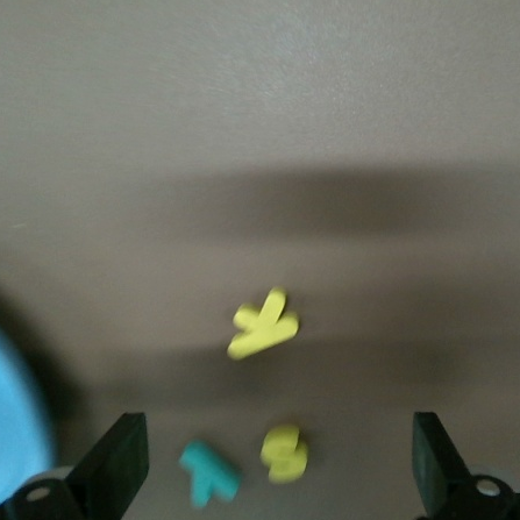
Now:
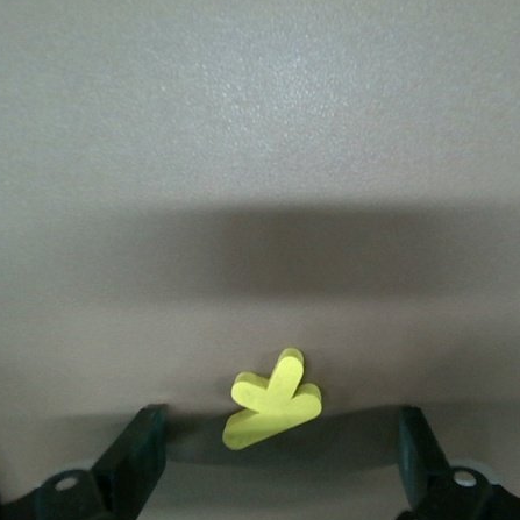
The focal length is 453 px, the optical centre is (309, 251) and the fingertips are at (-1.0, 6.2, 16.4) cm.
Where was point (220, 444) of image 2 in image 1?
[225, 355]
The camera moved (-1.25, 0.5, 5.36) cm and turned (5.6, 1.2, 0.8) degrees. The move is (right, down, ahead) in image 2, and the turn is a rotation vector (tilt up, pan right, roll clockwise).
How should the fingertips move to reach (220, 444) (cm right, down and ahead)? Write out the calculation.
In image 1: (225, 355)
Lens distortion: small
With the camera's turn undone = (225, 355) rotated by (-5.6, -1.2, -0.8) degrees = (214, 405)
Parallax in y = 405 − 444 = -39 px
Pixels from centre = 405 − 251 = 154 px
Depth = (focal length × move down − pixels from centre × move ahead) ÷ parallax = (453 × 0.5 − 154 × 5.36) ÷ (-39) = (226.5 − 825.44) ÷ (-39) = -598.94 ÷ (-39) = 15.4 cm
Right of the camera = (x − centre x) × depth ÷ focal length = (220 − 309) × 15.4 ÷ 453 = -3.0 cm
Down from the camera = (y − centre y) × depth ÷ focal length = (444 − 251) × 15.4 ÷ 453 = 6.6 cm
Offset = (right, down, depth) − fingertips = (-3.0, 6.6, 15.4) − (-1.0, 6.2, 16.4) = (-2.0, 0.4, -1.0) cm
Would closing now pinch that exact spot? maybe
